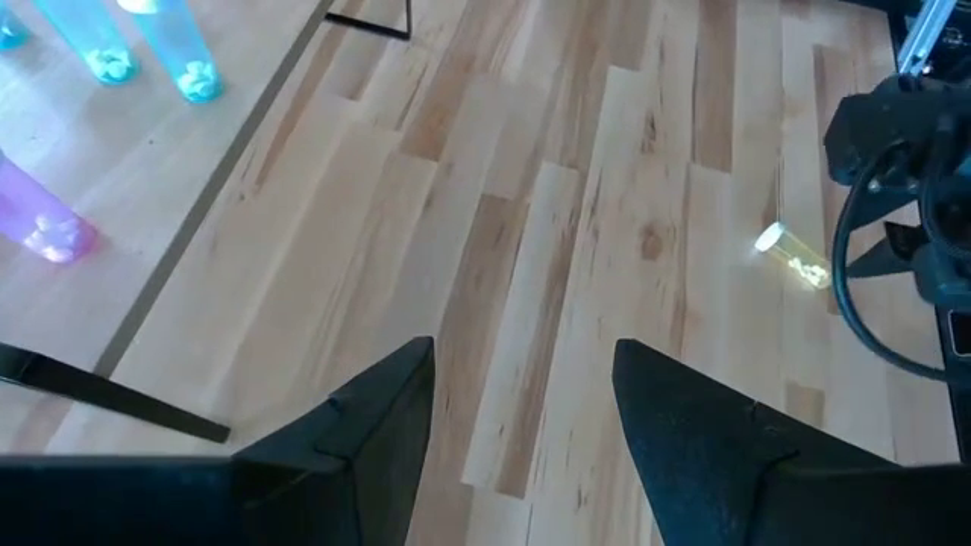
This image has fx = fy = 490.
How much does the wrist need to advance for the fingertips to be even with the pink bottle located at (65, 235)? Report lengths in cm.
approx. 10.7cm
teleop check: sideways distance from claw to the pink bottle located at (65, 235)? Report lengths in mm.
left 194mm
